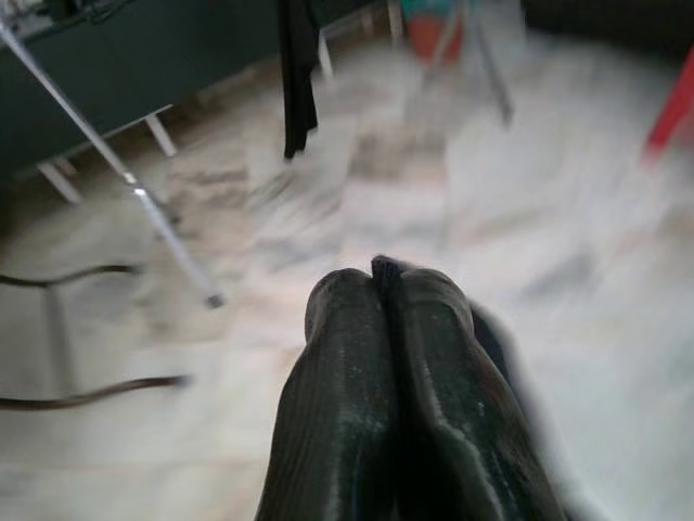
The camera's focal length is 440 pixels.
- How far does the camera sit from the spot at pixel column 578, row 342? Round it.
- 87 cm
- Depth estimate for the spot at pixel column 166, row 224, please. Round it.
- 105 cm
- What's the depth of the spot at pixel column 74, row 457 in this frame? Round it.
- 92 cm
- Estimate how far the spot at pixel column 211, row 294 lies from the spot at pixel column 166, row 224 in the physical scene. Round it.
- 20 cm
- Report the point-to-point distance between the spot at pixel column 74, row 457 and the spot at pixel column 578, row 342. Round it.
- 107 cm
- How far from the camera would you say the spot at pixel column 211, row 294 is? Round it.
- 108 cm
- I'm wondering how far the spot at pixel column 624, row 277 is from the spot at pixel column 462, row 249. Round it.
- 34 cm
